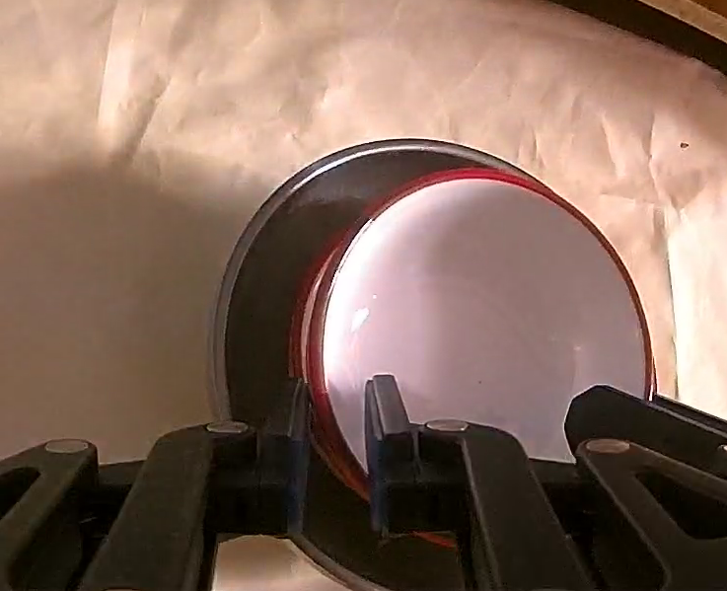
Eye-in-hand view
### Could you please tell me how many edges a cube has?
Twelve edges.

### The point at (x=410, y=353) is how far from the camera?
6.4 inches.

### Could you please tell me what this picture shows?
It shows a robot gripper above white, red-rimmed round dishes resting on a larger dark round dish, on a crinkled pale brown surface.

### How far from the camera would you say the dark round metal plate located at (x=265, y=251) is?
6.8 inches.

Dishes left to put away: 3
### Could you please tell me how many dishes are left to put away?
There are 3 dishes left to put away.

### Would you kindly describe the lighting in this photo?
The lighting is warm and uneven, with a broad shadow on the left.

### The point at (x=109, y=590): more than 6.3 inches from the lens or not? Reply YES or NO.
NO.

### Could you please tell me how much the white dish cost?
Sorry, the photo can't show that.

